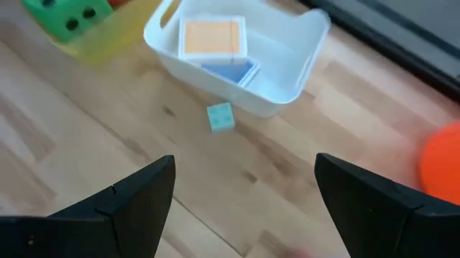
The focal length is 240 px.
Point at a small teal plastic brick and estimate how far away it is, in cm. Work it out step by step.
Location: (221, 117)
Endpoints: (217, 103), (223, 130)
Size in pixels = sqrt((223 - 217)**2 + (130 - 103)**2) = 28 px
Real size ~ 3.7 cm
Distance = focal length * real size / size in pixels = 240 * 3.7 / 28 = 31.7 cm
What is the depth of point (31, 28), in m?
0.36
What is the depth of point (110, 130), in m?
0.32
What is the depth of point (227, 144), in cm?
32.2
